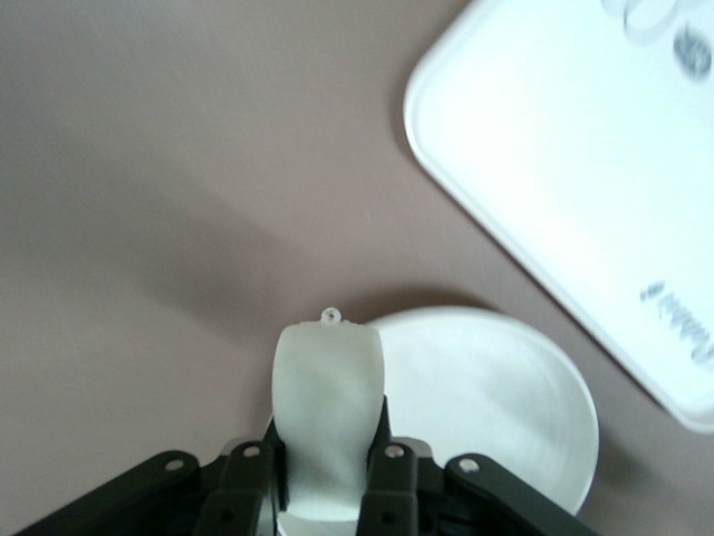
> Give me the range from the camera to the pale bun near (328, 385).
126 mm
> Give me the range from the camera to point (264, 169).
216 mm
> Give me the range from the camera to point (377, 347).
138 mm
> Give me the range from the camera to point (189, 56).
200 mm
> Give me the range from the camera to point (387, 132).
217 mm
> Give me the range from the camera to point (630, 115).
225 mm
